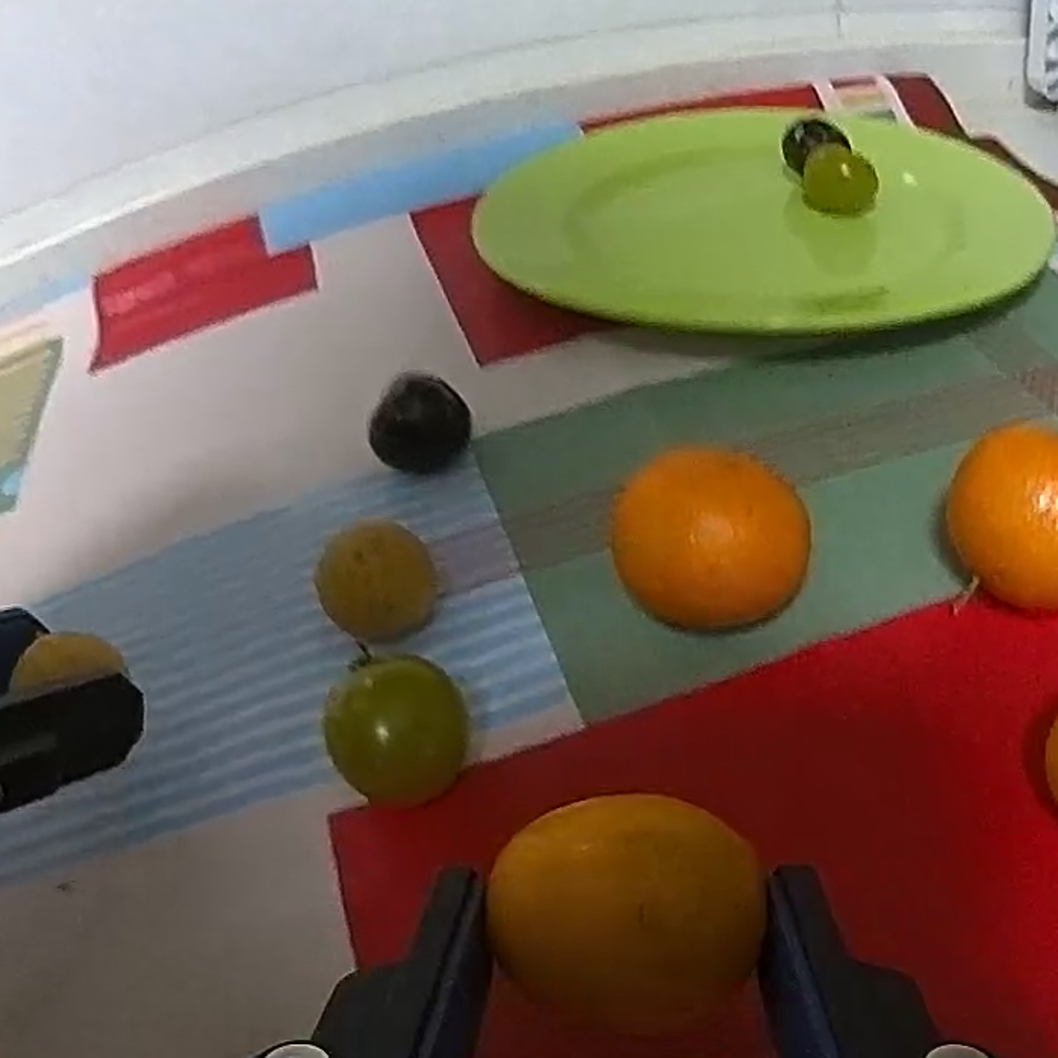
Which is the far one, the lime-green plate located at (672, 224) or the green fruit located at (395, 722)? the lime-green plate
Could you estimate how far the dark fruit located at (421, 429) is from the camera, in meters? about 0.241 m
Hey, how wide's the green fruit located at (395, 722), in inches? about 1.1 in
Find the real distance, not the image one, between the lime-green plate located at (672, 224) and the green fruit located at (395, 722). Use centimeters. about 25.5 cm
